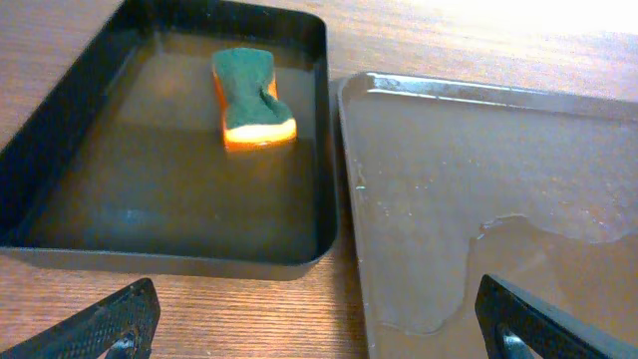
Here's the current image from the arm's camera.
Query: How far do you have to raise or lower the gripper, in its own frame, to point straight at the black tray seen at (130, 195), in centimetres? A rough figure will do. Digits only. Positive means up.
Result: -3
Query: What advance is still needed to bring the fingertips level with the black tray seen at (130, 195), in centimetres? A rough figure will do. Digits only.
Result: 12
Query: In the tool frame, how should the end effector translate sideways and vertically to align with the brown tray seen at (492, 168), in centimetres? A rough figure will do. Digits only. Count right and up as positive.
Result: (16, -5)
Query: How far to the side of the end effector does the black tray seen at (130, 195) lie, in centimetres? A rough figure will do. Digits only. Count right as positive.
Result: -13
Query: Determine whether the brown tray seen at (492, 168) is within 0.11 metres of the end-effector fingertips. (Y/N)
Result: N
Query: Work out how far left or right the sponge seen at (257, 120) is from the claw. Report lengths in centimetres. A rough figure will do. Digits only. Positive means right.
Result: -5
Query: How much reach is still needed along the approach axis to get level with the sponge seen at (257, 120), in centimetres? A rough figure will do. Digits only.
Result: 17
